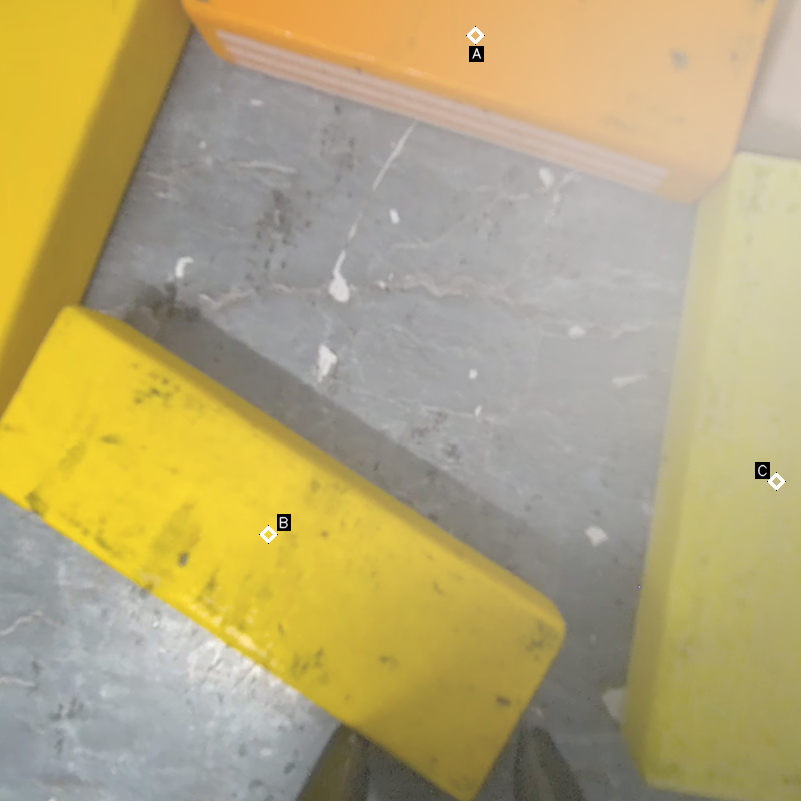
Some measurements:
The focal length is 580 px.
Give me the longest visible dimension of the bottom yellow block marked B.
about 8.7 cm
